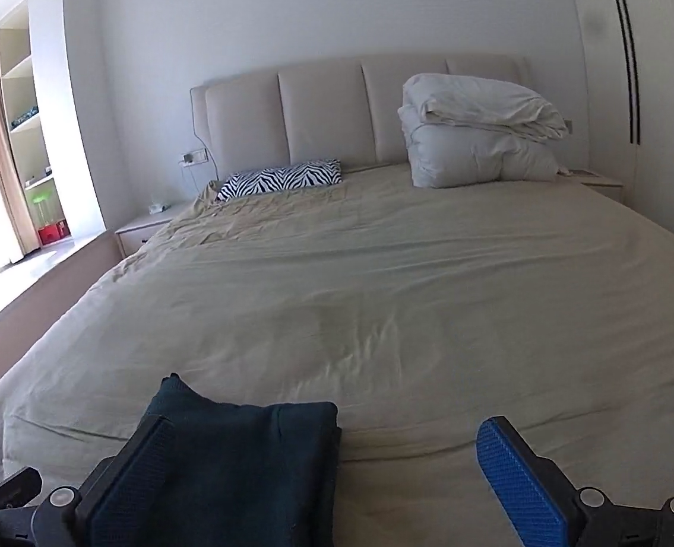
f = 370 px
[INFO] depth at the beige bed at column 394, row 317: 0.606 meters
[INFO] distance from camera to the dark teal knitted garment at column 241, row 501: 0.298 meters
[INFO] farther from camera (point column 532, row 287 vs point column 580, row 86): point column 580, row 86
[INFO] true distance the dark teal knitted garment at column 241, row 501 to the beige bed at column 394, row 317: 0.391 meters
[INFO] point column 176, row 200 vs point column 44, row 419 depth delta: 1.693 meters
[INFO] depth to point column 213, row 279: 0.848 meters
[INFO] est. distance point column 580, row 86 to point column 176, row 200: 2.633 meters
